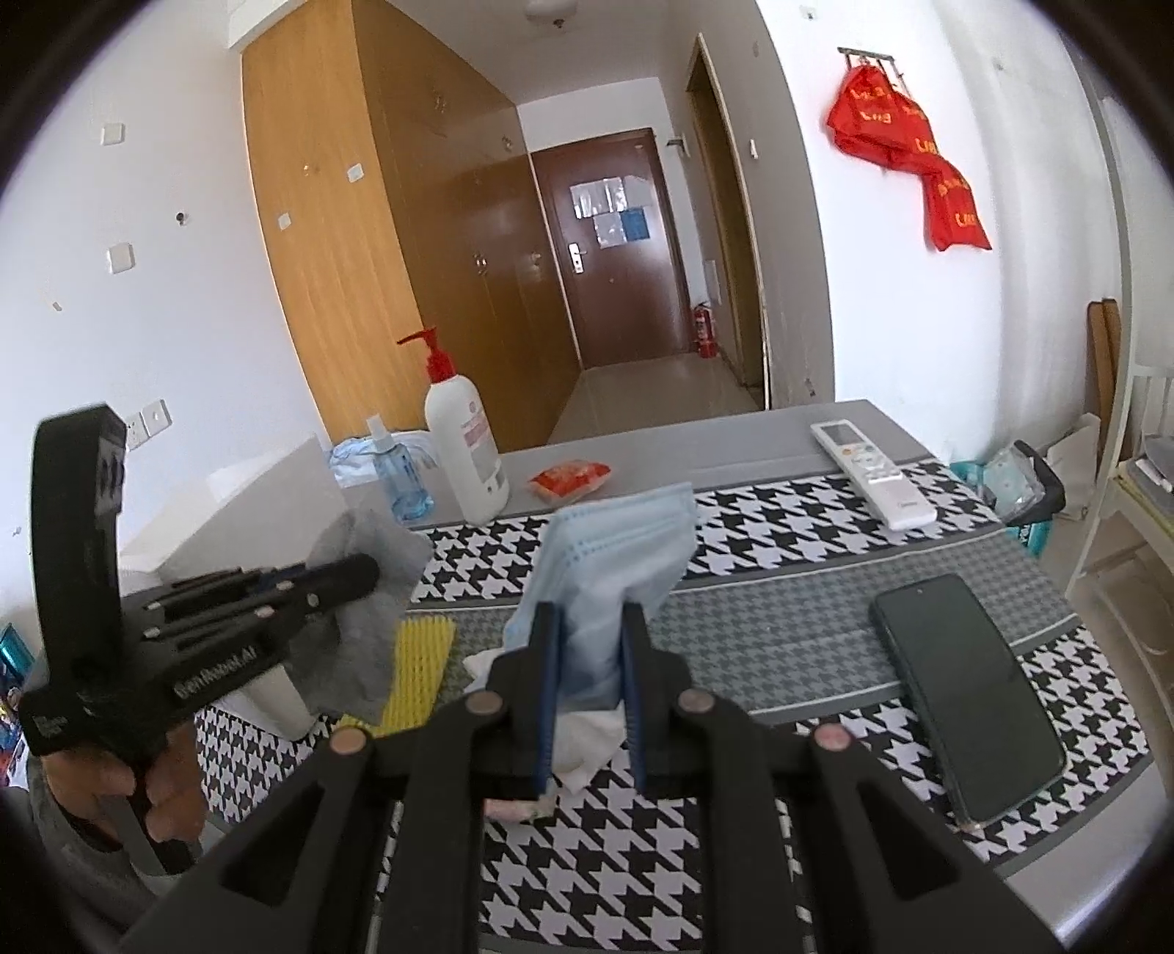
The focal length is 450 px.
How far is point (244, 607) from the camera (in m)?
0.122
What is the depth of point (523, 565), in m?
0.374
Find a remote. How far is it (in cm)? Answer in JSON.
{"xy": [873, 470], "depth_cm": 33.3}
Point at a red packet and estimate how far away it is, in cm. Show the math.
Location: (568, 477)
Edges: (535, 495), (607, 465)
Apparent size = √((607 - 535)² + (495 - 465)²) = 78 px
Physical size ≈ 7.9 cm
Depth = focal length · physical size / apparent size = 450 · 7.9 / 78 = 45.6 cm
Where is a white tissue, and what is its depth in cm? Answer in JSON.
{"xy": [587, 737], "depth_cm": 20.7}
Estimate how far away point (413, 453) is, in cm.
142.2
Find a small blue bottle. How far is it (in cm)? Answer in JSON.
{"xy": [399, 477], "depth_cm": 46.9}
